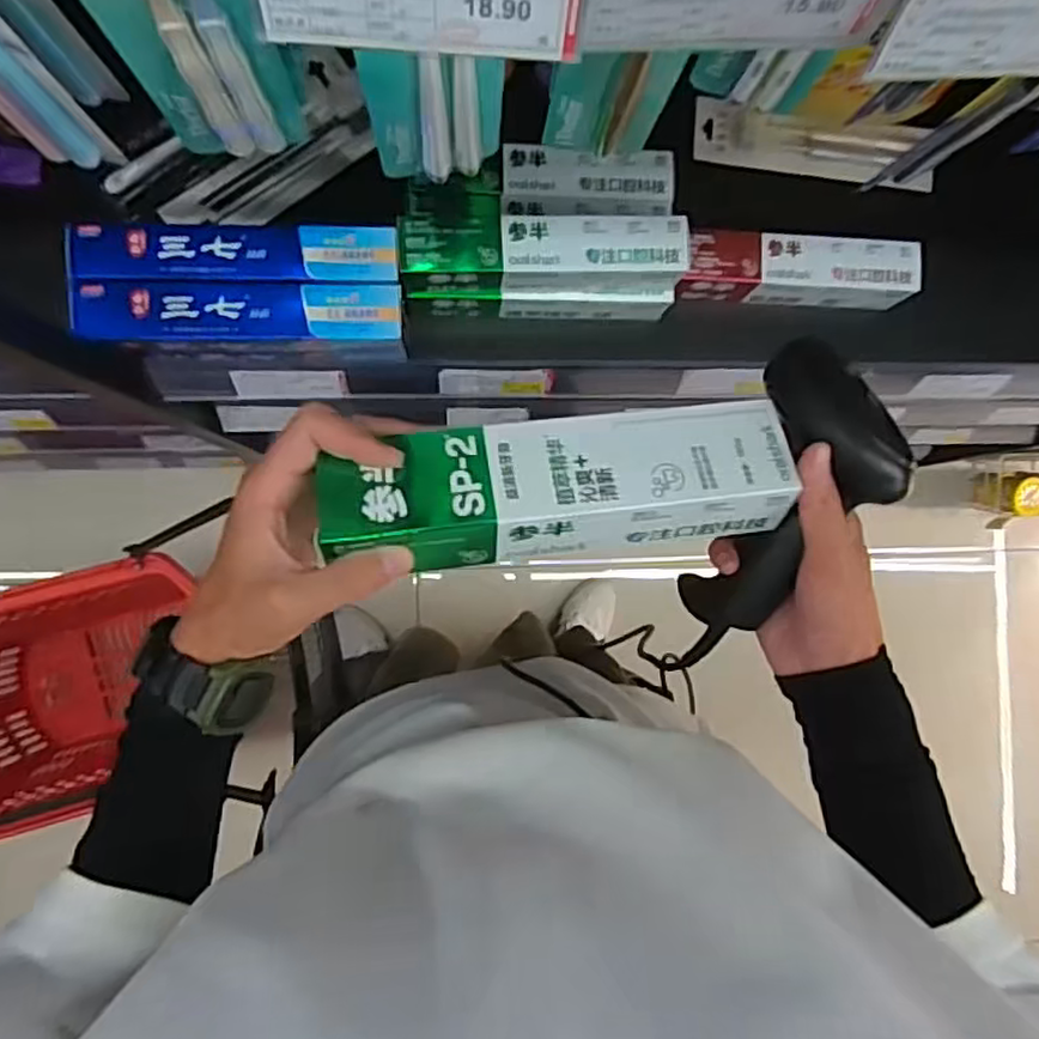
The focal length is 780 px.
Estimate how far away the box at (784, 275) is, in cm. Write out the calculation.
Opposite edges: (689, 264), (921, 277)
Physical span ≈ 20.9 cm
Apparent span = √((921 - 689)² + (277 - 264)²) = 232 px
Depth = focal length · physical span / apparent span = 780 · 20.9 / 232 = 70.3 cm
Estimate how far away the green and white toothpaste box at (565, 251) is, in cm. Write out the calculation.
Opposite edges: (402, 264), (689, 242)
Physical span ≈ 23.0 cm
Apparent span = √((689 - 402)² + (264 - 242)²) = 288 px
Depth = focal length · physical span / apparent span = 780 · 23.0 / 288 = 62.3 cm
